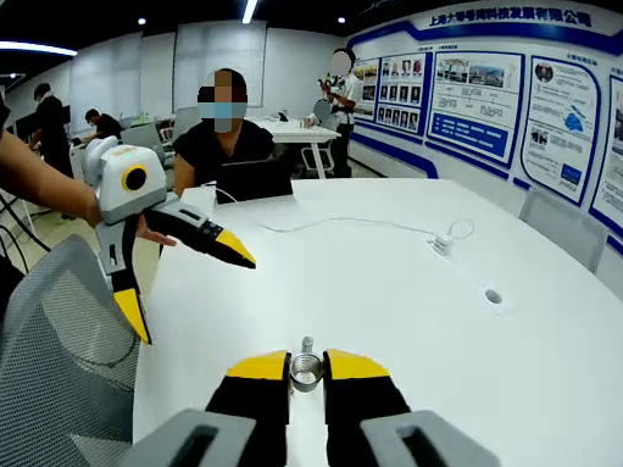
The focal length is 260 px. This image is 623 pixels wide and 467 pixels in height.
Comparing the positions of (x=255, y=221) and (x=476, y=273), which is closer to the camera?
(x=476, y=273)

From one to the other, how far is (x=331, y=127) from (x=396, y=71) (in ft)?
4.788

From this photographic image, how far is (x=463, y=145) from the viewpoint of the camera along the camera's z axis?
2.156 m

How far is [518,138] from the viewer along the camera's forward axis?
152.1 cm

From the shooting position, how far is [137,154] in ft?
0.622

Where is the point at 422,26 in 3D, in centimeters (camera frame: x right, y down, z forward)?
(136.4, -252.9, 214.5)

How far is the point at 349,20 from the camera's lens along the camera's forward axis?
11.079ft

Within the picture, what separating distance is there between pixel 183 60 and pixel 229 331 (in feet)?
15.949

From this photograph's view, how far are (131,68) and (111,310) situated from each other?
5006 mm

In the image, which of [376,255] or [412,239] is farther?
[412,239]

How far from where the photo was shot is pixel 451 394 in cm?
23.8

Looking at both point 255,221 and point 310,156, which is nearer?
point 255,221

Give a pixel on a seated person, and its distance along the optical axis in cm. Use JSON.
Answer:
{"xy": [226, 143], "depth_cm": 85.0}

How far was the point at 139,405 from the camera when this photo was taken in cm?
19.4

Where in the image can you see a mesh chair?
(62, 345)

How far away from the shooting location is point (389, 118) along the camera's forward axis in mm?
3282

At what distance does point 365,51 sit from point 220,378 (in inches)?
181.94

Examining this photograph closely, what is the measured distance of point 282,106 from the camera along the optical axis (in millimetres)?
4335

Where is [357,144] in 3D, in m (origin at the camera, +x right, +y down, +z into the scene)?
(0.824, -1.579, 4.318)
